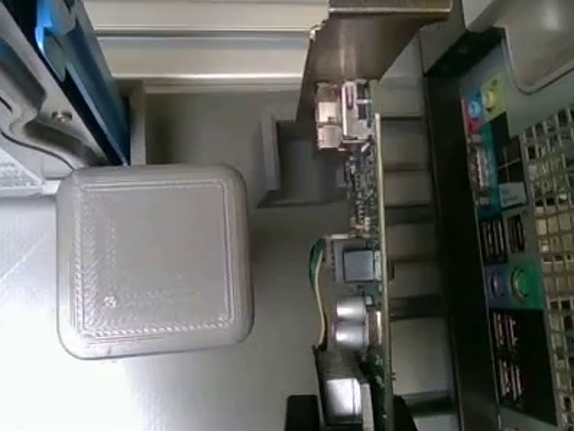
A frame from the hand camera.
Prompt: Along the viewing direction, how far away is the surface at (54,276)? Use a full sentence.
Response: The surface at (54,276) lies at roughly 8.6 inches from the camera.

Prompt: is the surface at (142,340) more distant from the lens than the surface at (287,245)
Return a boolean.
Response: false

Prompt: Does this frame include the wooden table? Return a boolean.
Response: false

